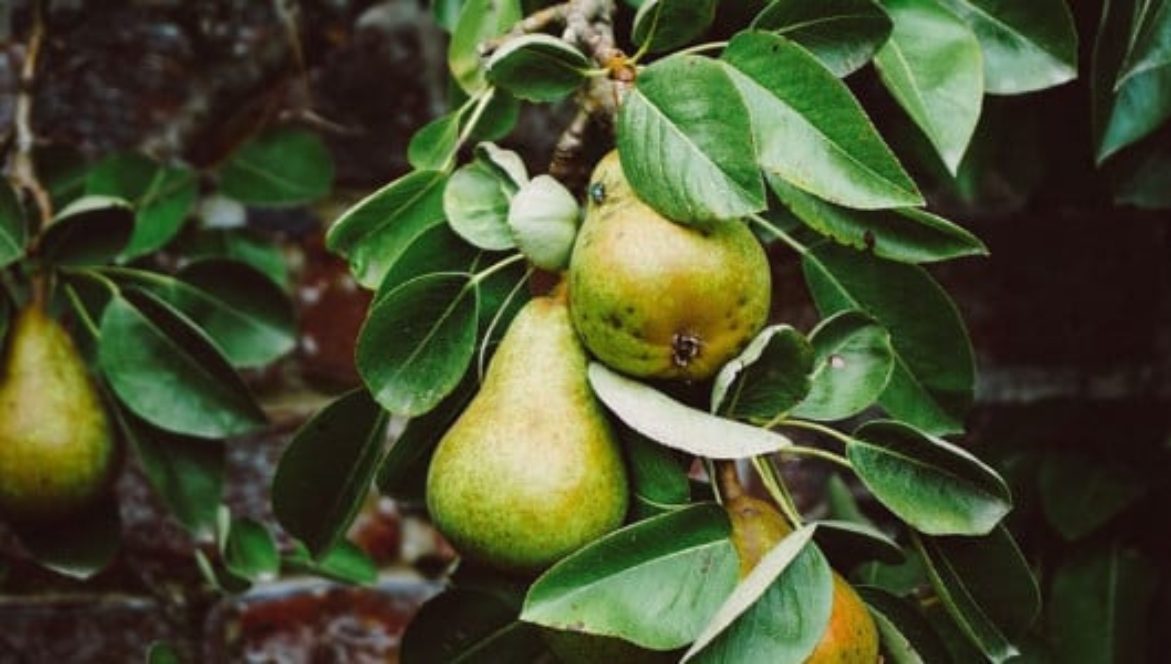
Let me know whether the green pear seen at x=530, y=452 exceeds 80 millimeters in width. no
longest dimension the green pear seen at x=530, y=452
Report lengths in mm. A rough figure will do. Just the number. 87
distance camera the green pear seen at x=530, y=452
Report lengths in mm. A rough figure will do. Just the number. 639
